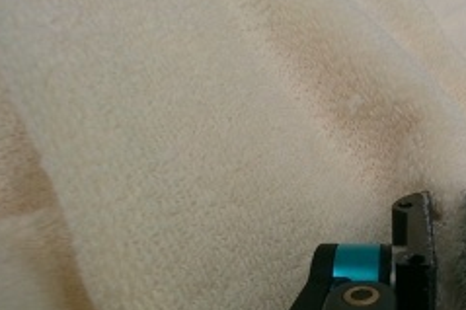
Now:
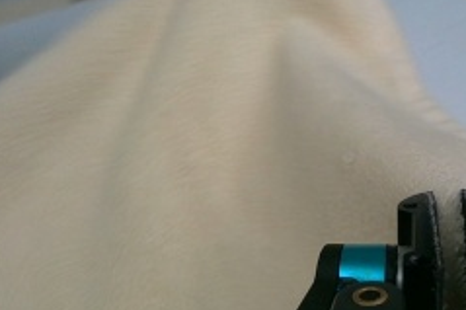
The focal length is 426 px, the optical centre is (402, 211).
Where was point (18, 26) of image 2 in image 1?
out of view
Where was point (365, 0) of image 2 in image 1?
out of view
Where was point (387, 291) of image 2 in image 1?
on the gripper
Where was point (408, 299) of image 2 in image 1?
on the gripper
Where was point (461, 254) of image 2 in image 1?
moved
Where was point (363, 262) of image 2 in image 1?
on the gripper
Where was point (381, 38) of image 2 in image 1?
out of view
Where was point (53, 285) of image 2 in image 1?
out of view
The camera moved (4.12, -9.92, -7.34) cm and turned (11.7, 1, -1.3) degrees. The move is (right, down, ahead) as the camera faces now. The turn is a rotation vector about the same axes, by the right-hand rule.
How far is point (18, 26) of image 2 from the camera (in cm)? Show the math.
Match in image 1: out of view, so can't triangulate
Estimated depth ≈ 43.6 cm
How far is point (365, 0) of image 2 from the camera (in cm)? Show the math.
Match in image 1: out of view, so can't triangulate
Estimated depth ≈ 24.8 cm
